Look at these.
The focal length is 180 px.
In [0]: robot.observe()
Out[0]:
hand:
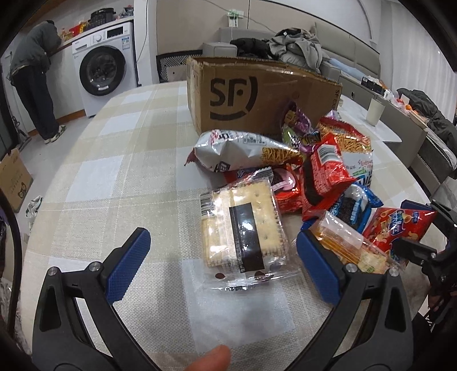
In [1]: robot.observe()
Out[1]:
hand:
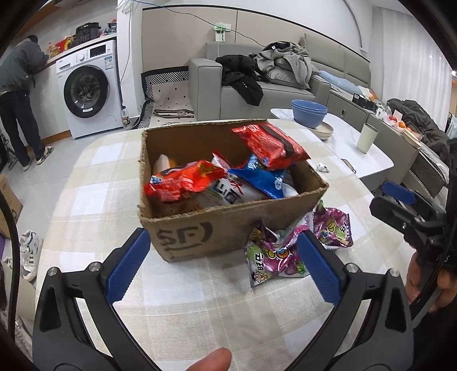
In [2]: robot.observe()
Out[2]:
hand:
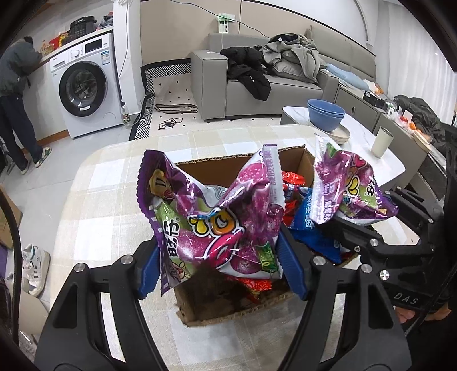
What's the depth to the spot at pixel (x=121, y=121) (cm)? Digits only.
153.6

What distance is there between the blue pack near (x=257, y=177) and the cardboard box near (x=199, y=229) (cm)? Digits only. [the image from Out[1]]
9.9

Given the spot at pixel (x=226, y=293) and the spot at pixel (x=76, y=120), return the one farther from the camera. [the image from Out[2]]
spot at pixel (x=76, y=120)

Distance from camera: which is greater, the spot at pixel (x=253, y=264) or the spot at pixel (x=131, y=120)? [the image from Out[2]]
spot at pixel (x=131, y=120)

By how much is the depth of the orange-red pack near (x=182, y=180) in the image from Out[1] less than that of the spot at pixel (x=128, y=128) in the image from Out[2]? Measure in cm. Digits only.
137.8

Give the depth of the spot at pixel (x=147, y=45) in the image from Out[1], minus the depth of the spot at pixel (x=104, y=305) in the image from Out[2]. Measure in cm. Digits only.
122.5

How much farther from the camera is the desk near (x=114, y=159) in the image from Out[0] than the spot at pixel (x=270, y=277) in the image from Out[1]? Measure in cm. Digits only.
6.6

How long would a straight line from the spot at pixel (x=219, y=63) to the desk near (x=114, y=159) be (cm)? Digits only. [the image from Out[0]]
30.2

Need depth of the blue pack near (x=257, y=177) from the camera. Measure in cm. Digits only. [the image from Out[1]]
23.1

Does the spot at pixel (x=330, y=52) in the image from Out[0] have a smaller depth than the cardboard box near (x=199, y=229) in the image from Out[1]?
No.

